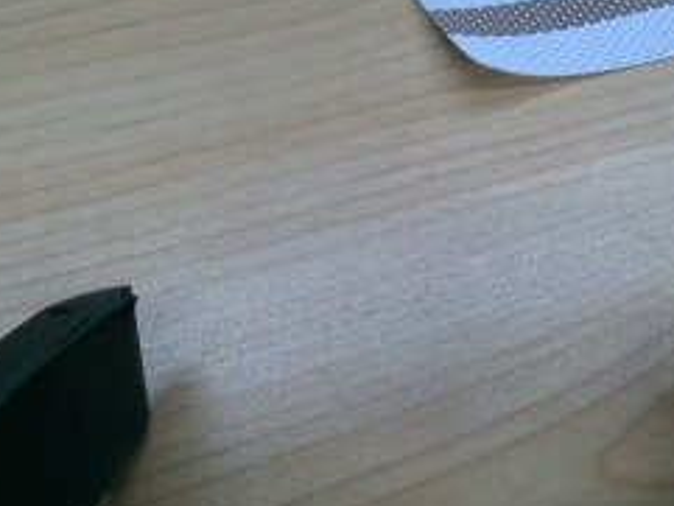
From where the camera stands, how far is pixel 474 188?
0.116 metres

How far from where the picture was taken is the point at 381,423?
0.096m

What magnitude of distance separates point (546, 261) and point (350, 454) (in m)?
0.049

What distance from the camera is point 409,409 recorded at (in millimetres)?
97

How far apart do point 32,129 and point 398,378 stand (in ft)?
0.298

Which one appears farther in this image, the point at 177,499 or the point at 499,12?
the point at 499,12

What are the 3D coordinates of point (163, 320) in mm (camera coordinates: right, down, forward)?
(-30, 12, 107)

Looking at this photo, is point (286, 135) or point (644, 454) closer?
point (644, 454)

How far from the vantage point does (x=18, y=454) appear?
0.062m

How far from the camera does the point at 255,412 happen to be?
98 millimetres

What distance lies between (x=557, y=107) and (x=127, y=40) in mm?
95

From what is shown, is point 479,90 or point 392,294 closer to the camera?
point 392,294

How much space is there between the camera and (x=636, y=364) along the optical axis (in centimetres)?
9.8

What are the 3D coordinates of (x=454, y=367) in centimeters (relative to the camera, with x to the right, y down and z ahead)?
(2.0, 1.9, 9.9)

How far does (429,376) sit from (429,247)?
0.024 metres

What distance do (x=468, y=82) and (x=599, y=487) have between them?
8.3 centimetres

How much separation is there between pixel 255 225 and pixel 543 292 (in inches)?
2.12

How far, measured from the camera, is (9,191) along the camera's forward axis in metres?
0.121

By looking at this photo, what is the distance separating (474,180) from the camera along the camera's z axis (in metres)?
0.117

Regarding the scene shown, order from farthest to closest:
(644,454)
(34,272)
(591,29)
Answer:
1. (591,29)
2. (34,272)
3. (644,454)

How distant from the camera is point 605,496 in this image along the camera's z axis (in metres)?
0.088

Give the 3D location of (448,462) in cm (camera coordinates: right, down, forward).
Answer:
(1.7, 3.3, 9.2)

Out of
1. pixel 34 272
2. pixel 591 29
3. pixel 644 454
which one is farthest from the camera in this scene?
pixel 591 29
